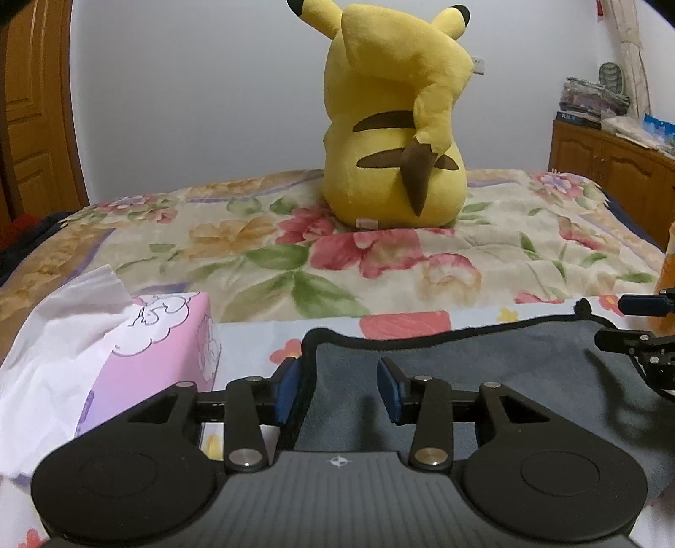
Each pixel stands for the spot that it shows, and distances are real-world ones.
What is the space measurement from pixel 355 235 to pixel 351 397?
263mm

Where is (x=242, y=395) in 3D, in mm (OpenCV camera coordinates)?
(-30, 31, 88)

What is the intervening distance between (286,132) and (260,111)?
0.509 ft

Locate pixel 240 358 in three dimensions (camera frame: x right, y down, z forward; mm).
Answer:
(-74, 49, 218)

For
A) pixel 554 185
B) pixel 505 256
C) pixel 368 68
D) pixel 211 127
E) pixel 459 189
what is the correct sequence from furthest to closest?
pixel 211 127
pixel 554 185
pixel 459 189
pixel 505 256
pixel 368 68

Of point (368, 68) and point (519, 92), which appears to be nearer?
point (368, 68)

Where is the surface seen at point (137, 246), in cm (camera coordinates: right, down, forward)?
(-31.6, -7.1, 41.0)

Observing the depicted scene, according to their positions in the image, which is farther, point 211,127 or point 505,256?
point 211,127

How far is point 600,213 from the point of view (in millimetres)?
581

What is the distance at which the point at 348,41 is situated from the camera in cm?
31.3

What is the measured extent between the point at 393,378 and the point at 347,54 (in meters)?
0.407

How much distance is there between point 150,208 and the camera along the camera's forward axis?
538mm

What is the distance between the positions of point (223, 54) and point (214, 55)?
0.044 meters

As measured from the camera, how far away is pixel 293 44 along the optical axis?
1013 mm

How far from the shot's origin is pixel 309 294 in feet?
1.056

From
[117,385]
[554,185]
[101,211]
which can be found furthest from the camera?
[554,185]

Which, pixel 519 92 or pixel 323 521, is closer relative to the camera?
pixel 323 521

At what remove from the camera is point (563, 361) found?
0.624ft

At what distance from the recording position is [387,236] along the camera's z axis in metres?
0.409

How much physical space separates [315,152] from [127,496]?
4.694 ft

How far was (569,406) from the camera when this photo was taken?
0.156 meters

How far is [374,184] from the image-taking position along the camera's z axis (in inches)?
15.73

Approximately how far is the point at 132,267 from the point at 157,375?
317mm
